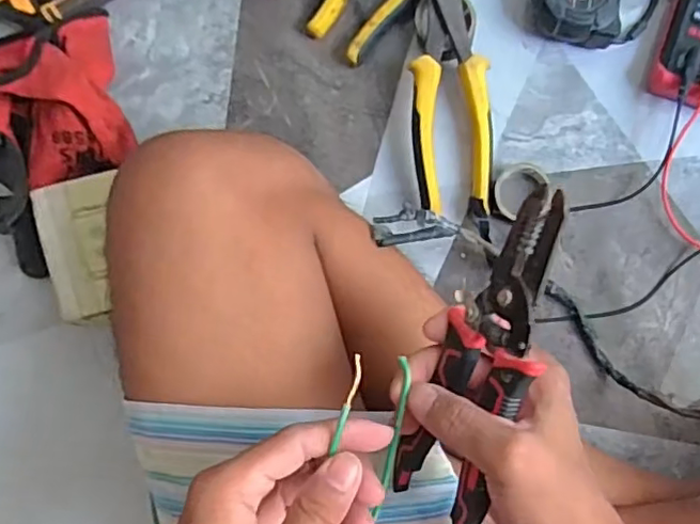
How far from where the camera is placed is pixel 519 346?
272 mm

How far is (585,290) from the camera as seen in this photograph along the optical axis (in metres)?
0.475

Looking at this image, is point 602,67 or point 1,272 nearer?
point 602,67

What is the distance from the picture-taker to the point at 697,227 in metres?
0.465

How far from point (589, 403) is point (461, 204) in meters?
0.187

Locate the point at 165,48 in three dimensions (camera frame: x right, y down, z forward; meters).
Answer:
(-0.130, -0.154, 0.530)

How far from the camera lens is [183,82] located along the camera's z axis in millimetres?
526

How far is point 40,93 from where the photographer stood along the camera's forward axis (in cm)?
47.4

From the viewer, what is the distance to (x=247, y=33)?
52.2 cm

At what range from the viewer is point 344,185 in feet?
1.669

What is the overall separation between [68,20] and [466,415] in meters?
0.412

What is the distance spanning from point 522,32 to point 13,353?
1.527 ft

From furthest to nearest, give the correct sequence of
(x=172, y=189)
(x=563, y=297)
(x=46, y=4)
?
1. (x=46, y=4)
2. (x=563, y=297)
3. (x=172, y=189)

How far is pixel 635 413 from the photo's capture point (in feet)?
1.508

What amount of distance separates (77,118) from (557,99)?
0.342 metres

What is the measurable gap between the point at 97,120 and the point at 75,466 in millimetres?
264

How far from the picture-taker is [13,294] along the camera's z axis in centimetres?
53.6

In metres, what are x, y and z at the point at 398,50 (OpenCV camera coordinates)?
(0.042, -0.157, 0.506)

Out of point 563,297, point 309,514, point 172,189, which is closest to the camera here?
point 309,514

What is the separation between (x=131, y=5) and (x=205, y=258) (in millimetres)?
274

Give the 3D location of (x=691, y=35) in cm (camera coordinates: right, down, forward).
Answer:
(25.2, -16.5, 45.0)

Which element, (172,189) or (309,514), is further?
(172,189)

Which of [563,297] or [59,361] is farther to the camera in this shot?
[59,361]
